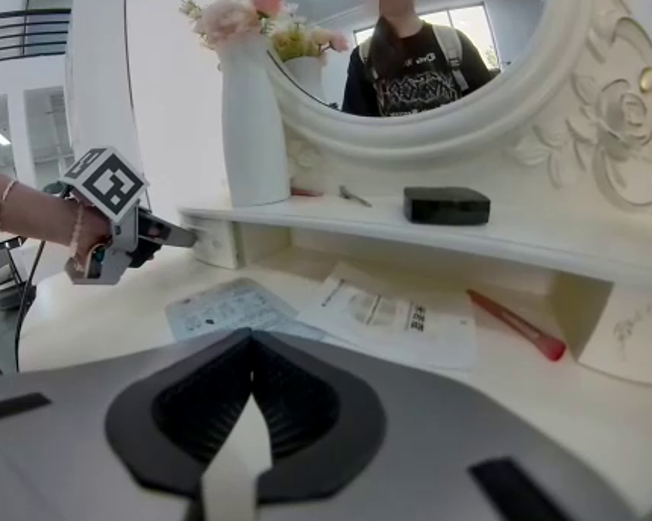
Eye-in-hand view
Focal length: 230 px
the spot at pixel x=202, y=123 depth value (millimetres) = 403
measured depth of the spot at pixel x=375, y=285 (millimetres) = 265
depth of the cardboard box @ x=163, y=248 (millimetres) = Cardboard box not found
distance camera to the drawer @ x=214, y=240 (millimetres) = 305
